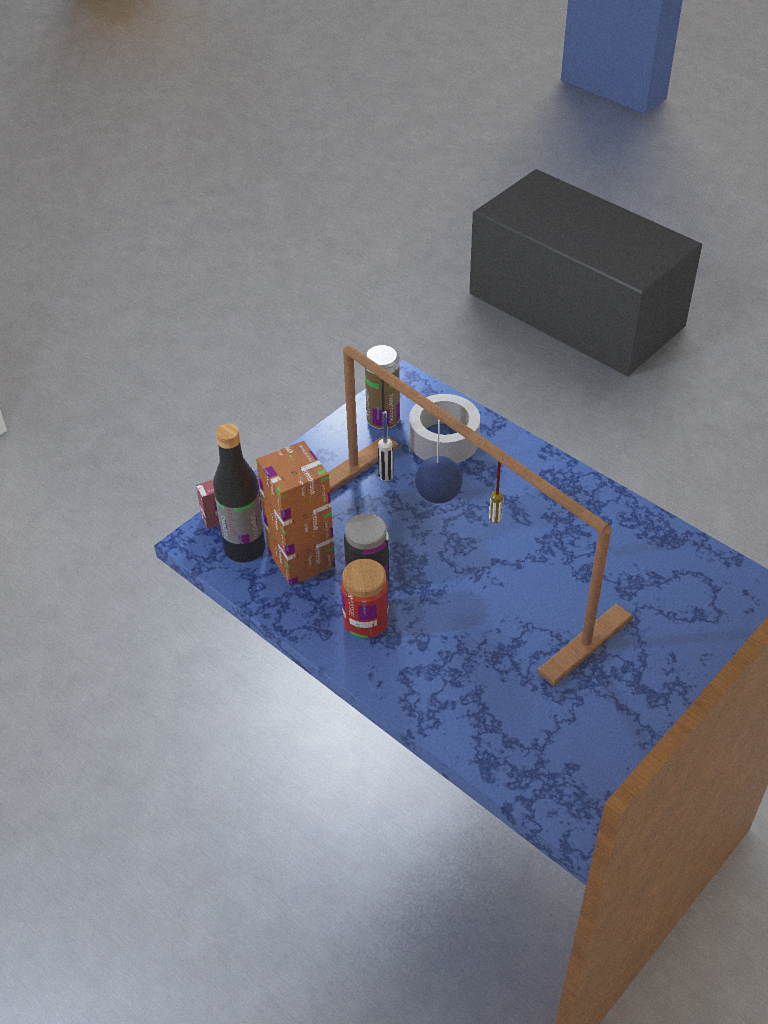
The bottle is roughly 0.06 m across.
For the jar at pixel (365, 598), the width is 0.06 m.
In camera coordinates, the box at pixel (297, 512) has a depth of 1.66 m.
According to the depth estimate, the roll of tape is 1.88 m from the camera.
